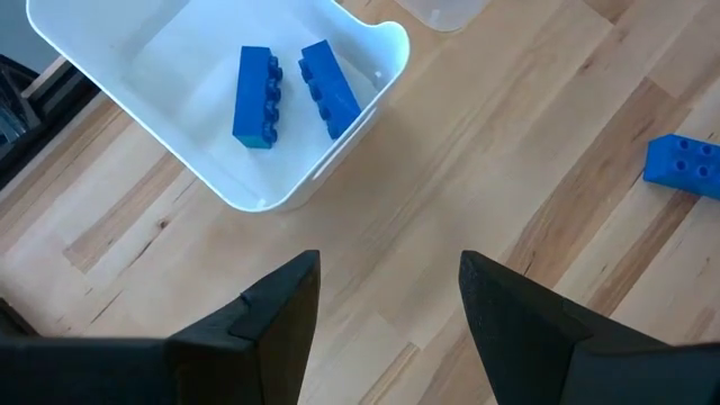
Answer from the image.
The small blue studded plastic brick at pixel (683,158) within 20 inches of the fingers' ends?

yes

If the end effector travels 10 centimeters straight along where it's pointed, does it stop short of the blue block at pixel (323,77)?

yes

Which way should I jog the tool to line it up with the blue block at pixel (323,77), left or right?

Hmm, left.

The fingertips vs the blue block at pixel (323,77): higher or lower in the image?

The fingertips are lower in the image.

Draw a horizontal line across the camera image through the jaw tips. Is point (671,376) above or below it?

In the camera image, point (671,376) is below the jaw tips.

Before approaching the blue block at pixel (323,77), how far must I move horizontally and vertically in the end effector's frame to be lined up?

It's 1.5 inches left and 2.1 inches up in the gripper's frame.

